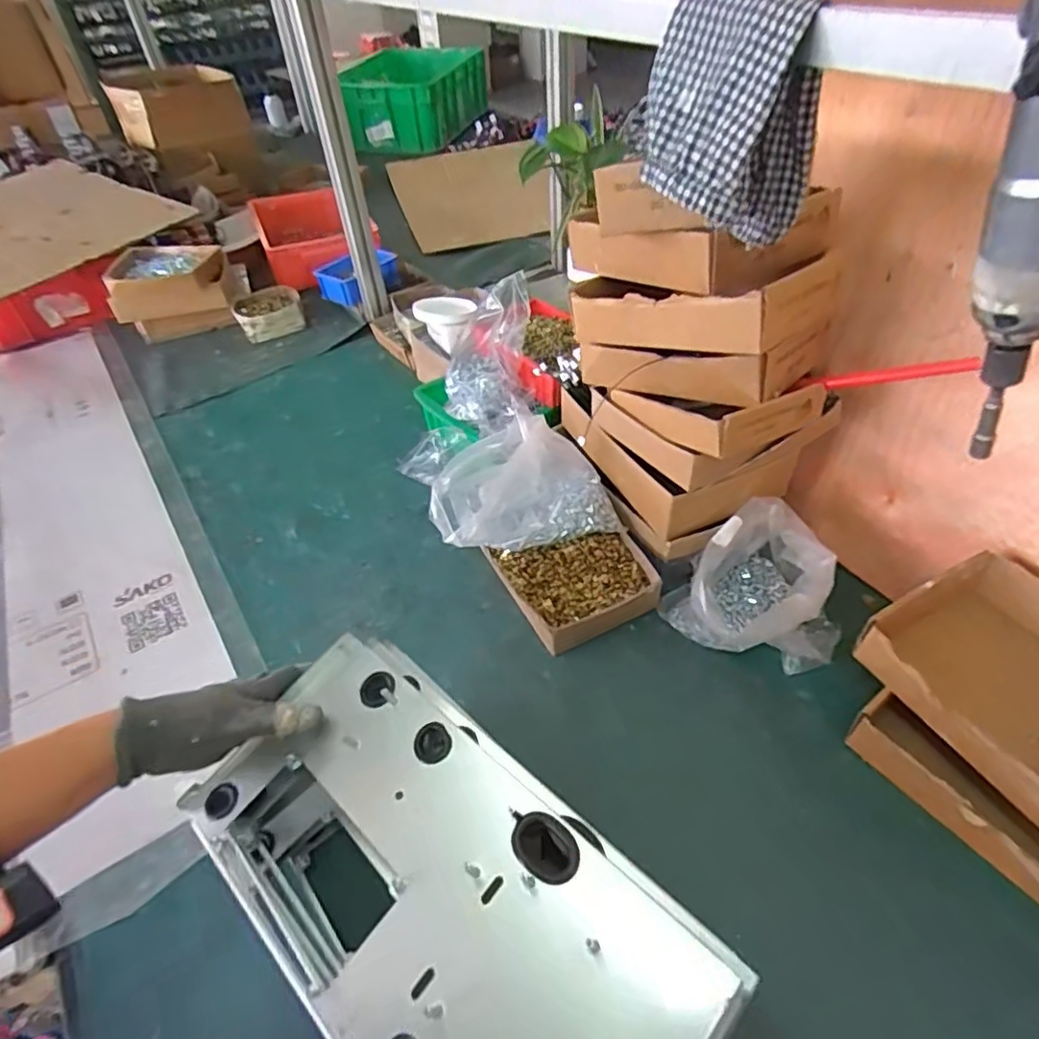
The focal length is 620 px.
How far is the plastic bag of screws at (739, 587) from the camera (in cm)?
66.7
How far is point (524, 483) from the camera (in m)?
0.671
